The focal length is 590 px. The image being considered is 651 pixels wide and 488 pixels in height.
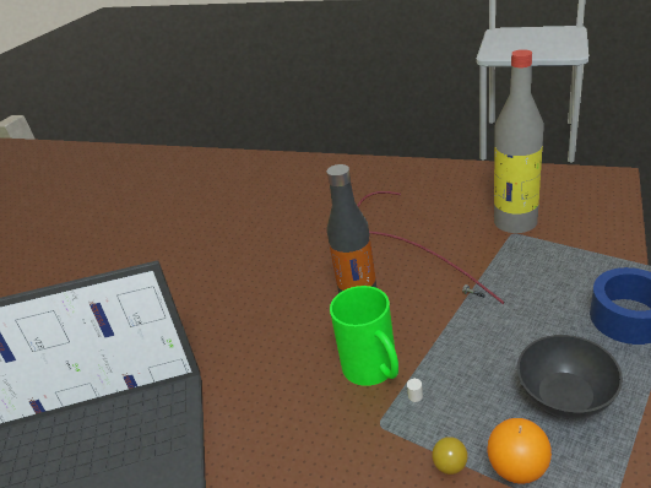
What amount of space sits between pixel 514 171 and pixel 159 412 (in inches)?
24.86

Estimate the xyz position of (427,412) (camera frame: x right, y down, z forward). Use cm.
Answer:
(12.8, 21.1, 73.3)

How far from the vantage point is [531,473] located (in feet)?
1.978

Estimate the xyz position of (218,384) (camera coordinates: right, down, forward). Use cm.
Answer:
(-14.5, 19.3, 83.3)

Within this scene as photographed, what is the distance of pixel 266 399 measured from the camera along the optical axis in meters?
0.797

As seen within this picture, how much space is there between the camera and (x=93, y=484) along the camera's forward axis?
0.723 m

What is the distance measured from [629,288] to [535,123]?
285 millimetres

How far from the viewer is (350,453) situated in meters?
0.708

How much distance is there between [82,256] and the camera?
1151mm

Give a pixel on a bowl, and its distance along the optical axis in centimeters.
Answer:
(569,375), 73.4 centimeters

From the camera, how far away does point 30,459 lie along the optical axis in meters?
0.769

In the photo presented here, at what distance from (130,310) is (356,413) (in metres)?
0.313

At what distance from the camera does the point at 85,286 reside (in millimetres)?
747

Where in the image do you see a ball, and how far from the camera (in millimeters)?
(449,455), 639 millimeters

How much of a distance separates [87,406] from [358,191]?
2.029 feet

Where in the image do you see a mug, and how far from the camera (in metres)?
(364, 339), 0.735 metres

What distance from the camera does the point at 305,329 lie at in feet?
2.929
